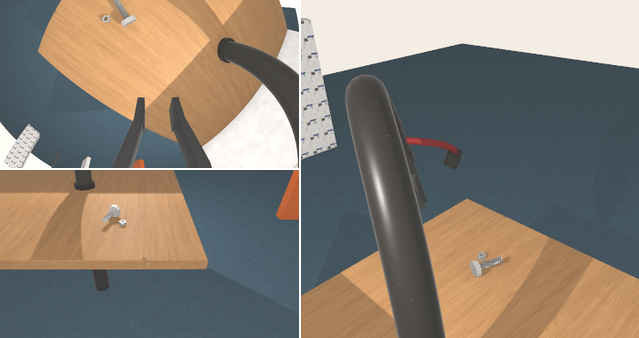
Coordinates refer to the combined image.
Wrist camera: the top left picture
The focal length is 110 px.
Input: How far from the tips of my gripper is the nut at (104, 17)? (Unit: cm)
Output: 26.9
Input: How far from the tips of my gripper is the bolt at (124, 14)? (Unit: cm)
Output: 23.7
